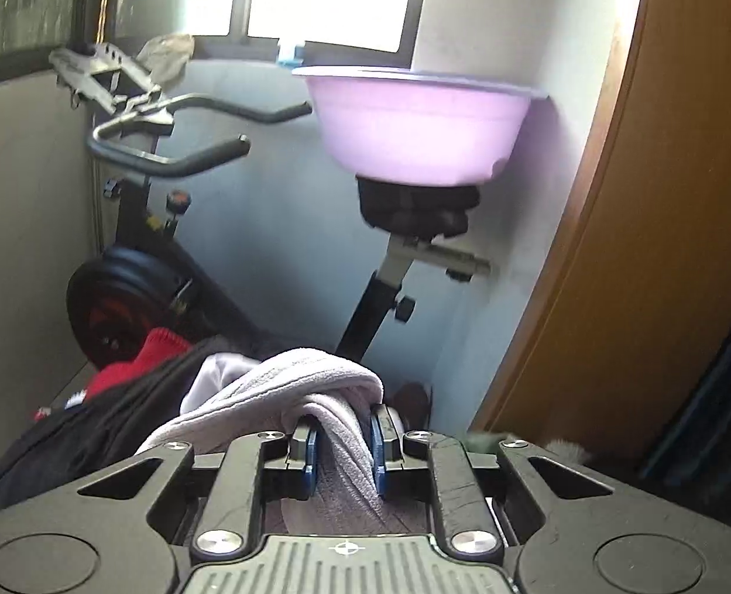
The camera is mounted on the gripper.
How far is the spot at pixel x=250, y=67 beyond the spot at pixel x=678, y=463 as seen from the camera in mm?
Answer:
391 millimetres
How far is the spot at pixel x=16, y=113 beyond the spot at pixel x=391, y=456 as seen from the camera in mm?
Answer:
655 millimetres
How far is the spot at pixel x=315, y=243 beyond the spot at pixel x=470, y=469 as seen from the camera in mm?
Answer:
1061 millimetres
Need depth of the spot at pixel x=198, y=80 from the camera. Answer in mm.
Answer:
975 millimetres
